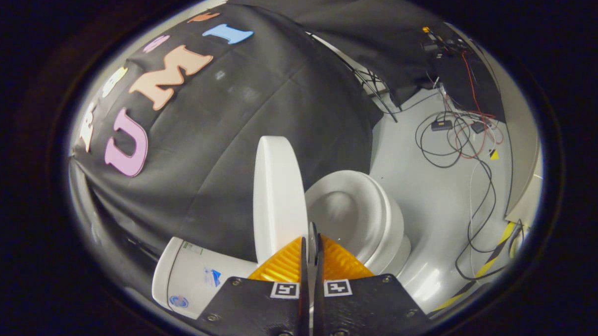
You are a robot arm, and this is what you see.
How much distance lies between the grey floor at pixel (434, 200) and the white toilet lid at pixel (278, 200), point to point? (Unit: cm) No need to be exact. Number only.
67
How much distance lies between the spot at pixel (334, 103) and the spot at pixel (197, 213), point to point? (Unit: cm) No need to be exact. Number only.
91
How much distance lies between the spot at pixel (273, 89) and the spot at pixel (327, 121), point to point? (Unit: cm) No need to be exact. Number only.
31
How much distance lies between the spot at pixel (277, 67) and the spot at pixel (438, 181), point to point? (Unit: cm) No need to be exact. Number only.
94
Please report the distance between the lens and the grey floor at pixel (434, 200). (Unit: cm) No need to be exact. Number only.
48
